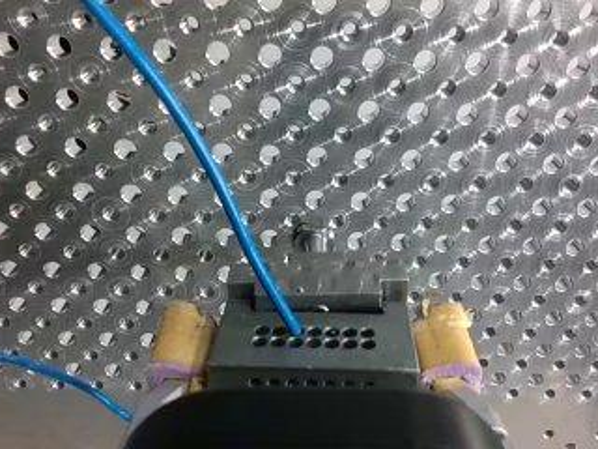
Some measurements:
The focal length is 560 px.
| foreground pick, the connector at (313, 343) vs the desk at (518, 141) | The connector |
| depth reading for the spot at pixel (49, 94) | 22.5 centimetres |
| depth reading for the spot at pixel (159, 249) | 25.6 centimetres |
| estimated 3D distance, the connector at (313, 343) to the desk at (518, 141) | 16.0 centimetres |
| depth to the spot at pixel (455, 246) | 25.5 centimetres |
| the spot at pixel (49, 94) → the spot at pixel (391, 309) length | 17.3 centimetres |
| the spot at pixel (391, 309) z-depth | 11.8 centimetres |
